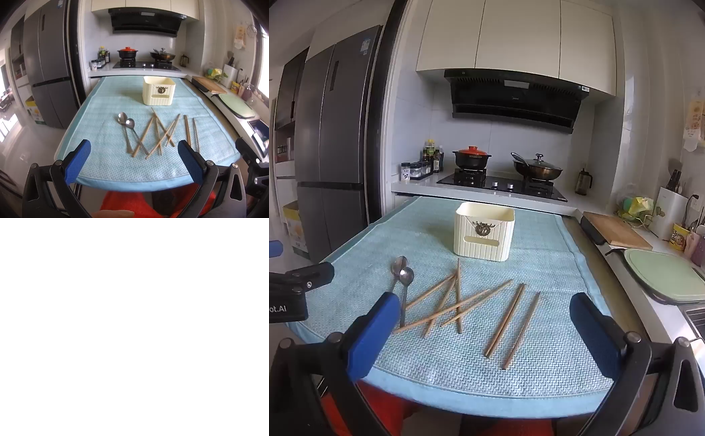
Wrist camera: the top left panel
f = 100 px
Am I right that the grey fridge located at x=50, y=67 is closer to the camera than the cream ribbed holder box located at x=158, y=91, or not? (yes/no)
No
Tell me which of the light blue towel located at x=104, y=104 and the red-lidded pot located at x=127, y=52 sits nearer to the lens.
light blue towel
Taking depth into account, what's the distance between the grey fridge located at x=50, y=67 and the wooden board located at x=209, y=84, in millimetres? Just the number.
1596
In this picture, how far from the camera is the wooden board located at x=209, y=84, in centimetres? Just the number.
68.9
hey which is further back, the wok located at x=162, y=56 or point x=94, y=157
wok located at x=162, y=56
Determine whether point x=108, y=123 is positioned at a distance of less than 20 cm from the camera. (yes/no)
No
